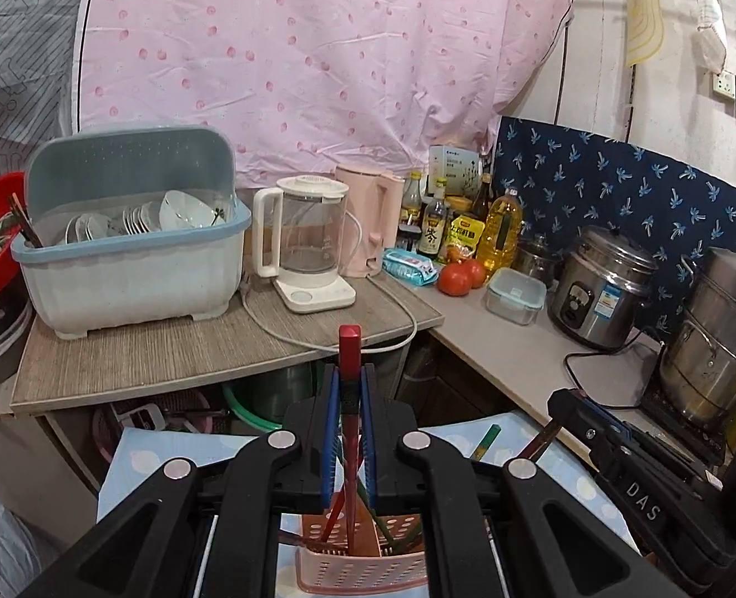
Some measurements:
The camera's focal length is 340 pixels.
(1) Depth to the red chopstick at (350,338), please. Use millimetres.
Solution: around 109 mm
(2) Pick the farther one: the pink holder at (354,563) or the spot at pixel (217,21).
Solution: the spot at pixel (217,21)
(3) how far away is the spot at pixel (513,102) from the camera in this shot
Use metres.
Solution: around 1.052 m
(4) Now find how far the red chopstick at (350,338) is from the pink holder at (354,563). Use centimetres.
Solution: around 20.7 cm
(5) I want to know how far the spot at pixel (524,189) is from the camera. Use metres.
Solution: around 1.078 m
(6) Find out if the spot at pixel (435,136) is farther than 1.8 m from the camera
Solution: nope
